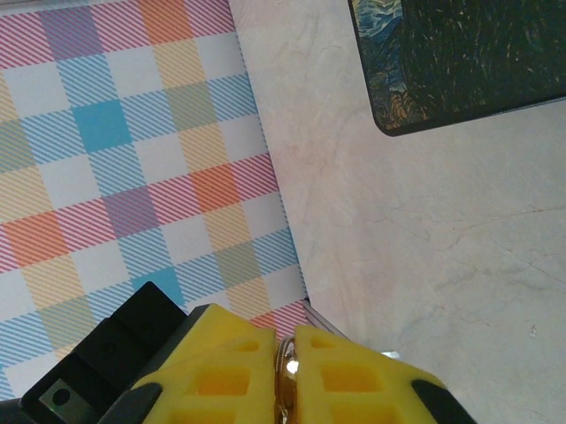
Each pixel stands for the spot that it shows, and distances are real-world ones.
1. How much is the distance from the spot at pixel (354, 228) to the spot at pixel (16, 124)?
Approximately 62.8 centimeters.
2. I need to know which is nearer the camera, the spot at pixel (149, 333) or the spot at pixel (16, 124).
The spot at pixel (149, 333).
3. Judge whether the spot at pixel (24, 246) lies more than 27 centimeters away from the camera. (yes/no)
Yes.
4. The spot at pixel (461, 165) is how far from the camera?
Approximately 25.6 centimeters.
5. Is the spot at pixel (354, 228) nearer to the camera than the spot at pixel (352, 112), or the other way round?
The spot at pixel (352, 112).
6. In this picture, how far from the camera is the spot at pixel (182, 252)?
Approximately 72.9 centimeters.
